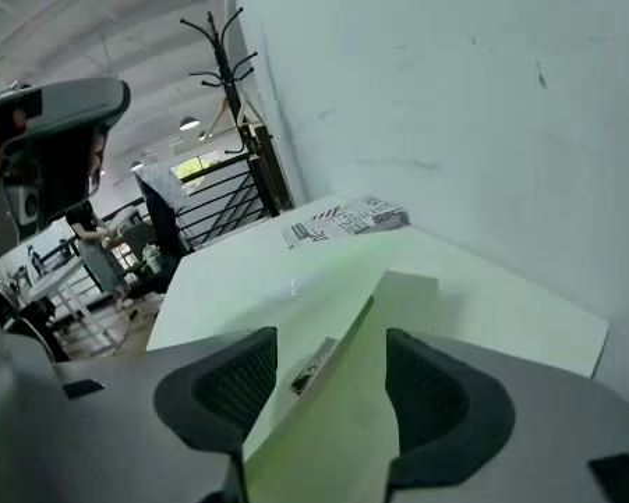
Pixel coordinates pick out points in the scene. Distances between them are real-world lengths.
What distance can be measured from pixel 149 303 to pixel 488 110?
9.519 feet

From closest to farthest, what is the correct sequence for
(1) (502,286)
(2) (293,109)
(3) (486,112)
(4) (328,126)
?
(3) (486,112) → (1) (502,286) → (4) (328,126) → (2) (293,109)

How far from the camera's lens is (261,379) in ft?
0.289

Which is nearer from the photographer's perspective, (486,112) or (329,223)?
(486,112)

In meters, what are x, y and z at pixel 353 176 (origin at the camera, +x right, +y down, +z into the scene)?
(0.114, -0.220, 0.587)

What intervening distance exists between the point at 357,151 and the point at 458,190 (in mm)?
300

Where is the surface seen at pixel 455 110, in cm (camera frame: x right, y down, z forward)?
(19.8, -19.4, 22.3)

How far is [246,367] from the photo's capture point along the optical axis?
0.077m

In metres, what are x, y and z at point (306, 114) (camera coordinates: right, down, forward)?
(-0.037, -0.517, 0.708)

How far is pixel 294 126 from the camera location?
2.910 feet

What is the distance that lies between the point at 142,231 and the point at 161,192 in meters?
0.800

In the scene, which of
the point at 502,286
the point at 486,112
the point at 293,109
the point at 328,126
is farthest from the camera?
the point at 293,109

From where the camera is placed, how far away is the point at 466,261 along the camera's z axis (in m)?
0.297

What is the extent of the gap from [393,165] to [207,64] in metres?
5.878

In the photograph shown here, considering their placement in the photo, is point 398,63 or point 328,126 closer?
point 398,63

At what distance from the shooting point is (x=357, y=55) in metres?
0.322

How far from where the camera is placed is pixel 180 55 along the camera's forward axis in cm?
286.0

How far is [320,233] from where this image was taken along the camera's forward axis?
46.4 cm

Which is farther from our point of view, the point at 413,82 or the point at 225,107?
the point at 225,107

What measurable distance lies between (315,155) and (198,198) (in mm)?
2354

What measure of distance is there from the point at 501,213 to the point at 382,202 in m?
0.286

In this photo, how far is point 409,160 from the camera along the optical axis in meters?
0.358

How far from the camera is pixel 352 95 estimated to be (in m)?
0.411
